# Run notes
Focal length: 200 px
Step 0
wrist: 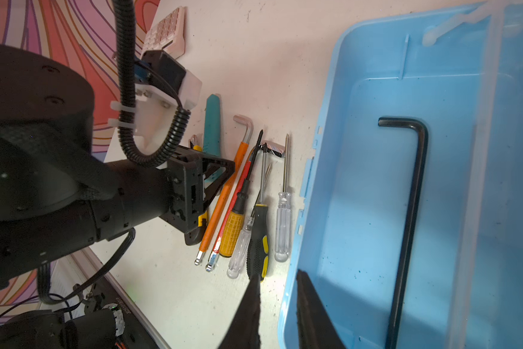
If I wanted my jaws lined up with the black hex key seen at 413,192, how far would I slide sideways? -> 5.2 inches to the right
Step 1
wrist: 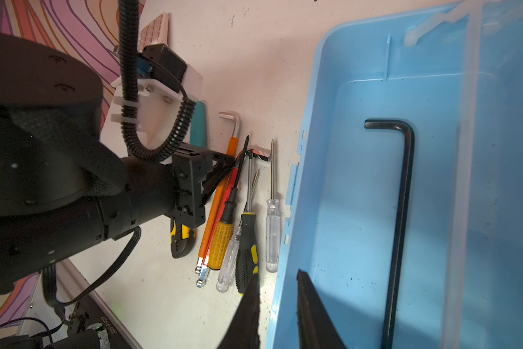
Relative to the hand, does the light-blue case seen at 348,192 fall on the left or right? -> Right
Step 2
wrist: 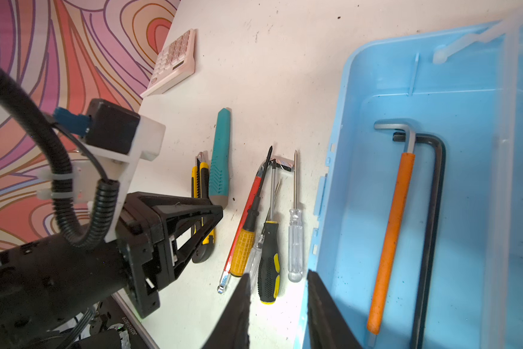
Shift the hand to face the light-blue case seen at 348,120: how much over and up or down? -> 2.8 inches to the right, 1.6 inches up
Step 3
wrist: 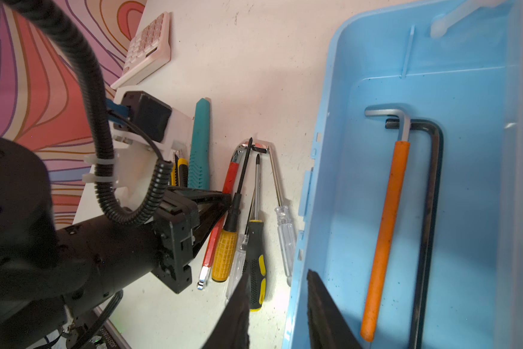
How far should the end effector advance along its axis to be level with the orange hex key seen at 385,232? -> About 2.6 inches
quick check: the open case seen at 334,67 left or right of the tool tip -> Right
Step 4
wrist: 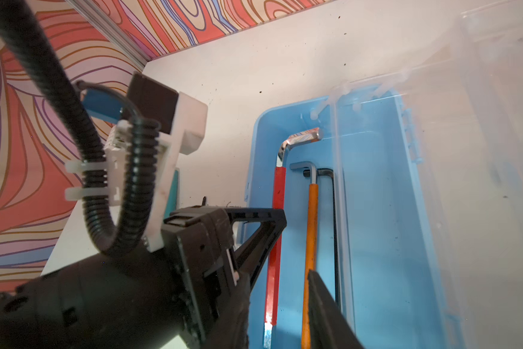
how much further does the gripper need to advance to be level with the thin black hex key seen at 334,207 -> About 5.2 inches
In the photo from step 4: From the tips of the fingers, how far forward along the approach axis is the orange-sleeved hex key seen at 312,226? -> About 4.5 inches
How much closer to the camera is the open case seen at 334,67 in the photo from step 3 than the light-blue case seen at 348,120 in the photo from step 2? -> 1.4 inches
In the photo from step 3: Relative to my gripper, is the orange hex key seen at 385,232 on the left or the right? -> Right
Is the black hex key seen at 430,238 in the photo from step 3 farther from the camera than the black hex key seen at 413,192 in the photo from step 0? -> No
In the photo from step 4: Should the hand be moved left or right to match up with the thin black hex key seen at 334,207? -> Right
